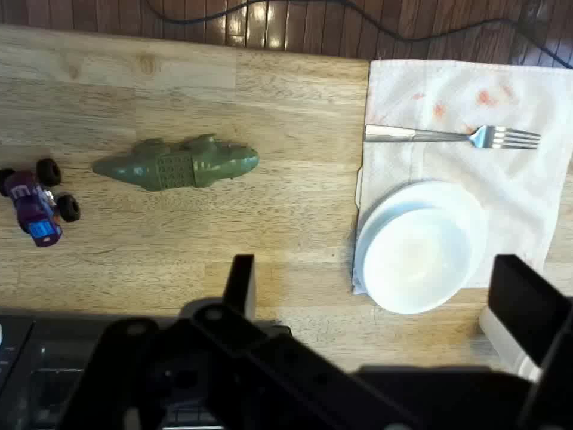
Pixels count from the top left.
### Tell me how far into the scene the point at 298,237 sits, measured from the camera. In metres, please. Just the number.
0.524

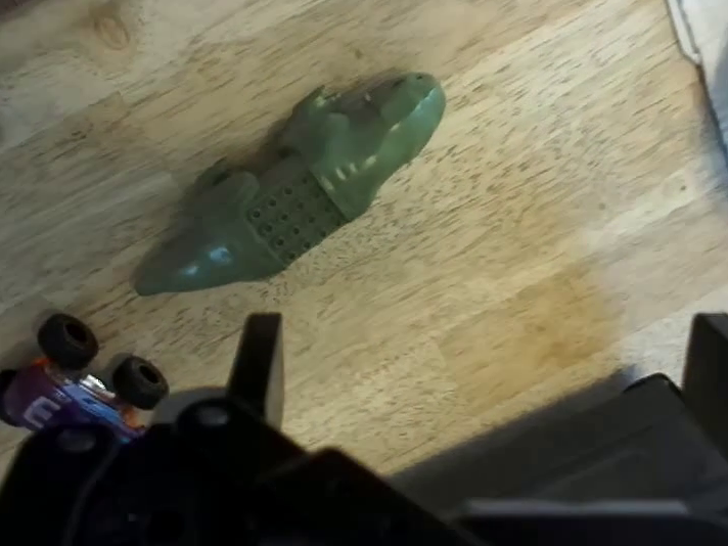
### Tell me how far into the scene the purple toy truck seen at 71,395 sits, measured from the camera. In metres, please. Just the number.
0.336

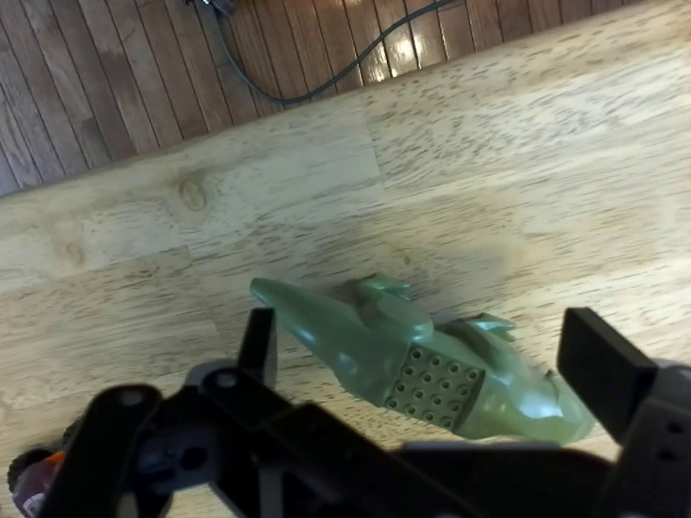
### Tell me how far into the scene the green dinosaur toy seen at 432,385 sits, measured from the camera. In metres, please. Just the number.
0.212

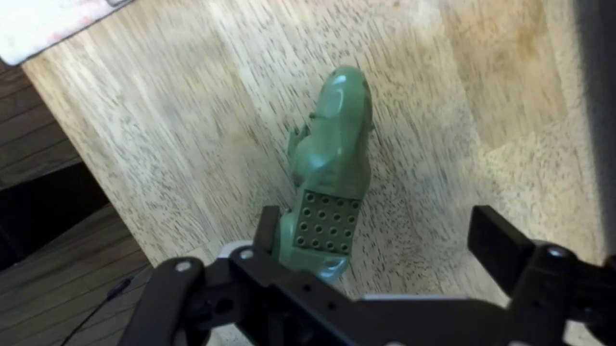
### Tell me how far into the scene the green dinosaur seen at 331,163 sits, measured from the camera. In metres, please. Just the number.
0.171

